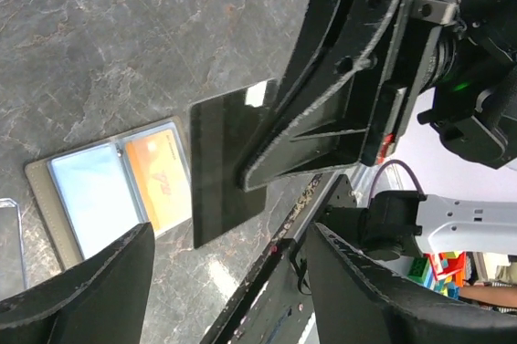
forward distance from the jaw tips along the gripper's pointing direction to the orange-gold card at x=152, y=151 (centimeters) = 18
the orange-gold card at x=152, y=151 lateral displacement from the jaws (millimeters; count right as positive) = -76
